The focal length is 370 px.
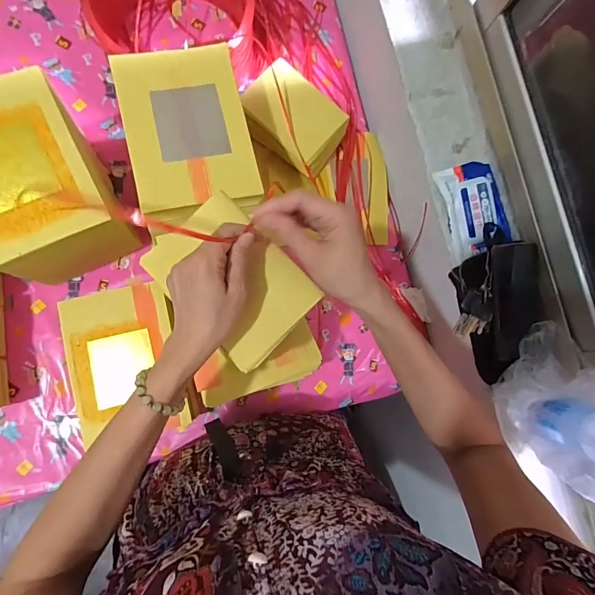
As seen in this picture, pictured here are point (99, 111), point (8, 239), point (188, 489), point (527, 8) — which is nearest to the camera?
point (188, 489)

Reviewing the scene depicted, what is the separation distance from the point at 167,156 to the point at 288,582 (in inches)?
18.98

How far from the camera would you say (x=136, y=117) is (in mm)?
490

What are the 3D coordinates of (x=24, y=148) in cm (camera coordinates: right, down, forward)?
(-36.0, -19.6, 48.3)

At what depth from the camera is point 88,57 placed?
0.682m

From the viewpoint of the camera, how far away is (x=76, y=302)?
571mm

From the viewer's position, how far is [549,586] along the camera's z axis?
22.8cm

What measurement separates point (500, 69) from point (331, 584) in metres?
0.675

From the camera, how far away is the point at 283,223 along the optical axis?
1.023 ft

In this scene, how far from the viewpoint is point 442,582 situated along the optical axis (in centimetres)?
21.5

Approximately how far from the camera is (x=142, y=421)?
1.040 ft

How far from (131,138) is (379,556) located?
20.74 inches

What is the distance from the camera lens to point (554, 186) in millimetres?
509

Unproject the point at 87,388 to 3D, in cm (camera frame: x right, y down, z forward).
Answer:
(-32.4, 14.0, 56.5)

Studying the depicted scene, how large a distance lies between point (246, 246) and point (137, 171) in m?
0.234

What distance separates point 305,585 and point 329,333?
0.472m

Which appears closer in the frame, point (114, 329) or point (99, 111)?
point (114, 329)

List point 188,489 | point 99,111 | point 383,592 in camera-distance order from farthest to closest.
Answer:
point 99,111 > point 188,489 > point 383,592

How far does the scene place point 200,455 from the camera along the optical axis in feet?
1.552

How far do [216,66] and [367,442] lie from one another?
1.117 metres

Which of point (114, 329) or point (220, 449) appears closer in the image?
point (220, 449)

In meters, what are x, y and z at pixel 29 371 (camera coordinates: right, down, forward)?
(-0.443, 0.123, 0.605)

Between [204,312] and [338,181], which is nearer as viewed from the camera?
[204,312]
